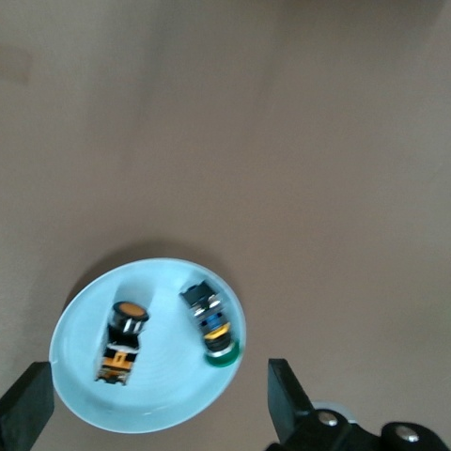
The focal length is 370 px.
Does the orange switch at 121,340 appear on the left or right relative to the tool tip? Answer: Left.
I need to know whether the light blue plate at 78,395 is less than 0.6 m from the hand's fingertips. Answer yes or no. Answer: Yes.
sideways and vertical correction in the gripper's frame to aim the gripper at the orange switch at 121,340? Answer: 0.044 m left, then 0.045 m down.
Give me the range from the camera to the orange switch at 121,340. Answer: 0.311 m.
